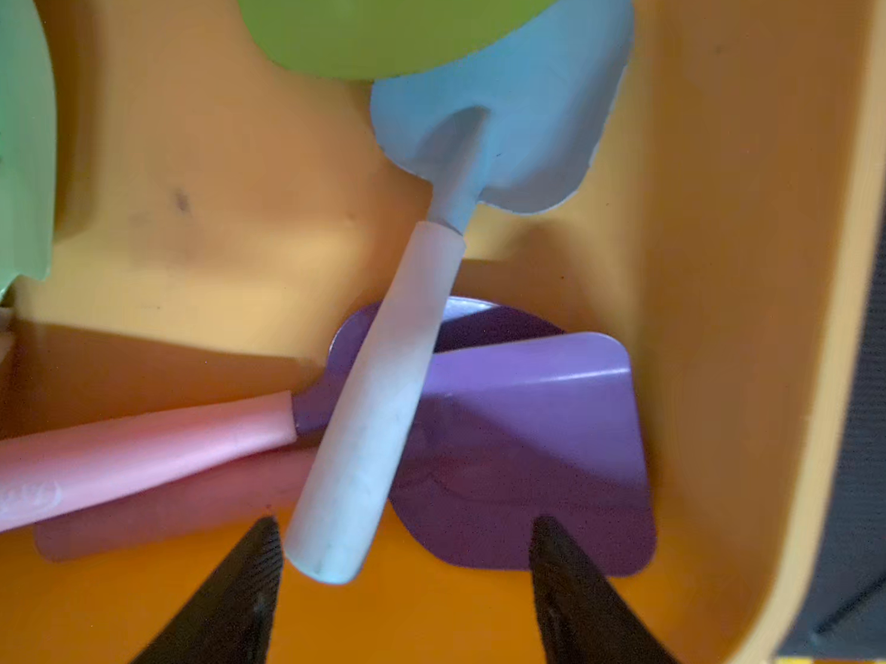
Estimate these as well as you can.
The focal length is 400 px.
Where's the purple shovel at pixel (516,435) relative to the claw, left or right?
Right.

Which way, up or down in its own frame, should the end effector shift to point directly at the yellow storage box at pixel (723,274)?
Up.

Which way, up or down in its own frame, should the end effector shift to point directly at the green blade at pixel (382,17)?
Up.

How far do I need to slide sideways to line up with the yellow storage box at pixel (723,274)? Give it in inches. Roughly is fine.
Right by 3 in.

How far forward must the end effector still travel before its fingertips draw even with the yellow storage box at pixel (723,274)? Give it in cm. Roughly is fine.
About 4 cm.

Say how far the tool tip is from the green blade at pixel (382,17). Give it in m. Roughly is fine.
About 0.14 m.

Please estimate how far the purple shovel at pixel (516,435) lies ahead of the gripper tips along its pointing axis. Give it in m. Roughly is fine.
About 0.04 m.

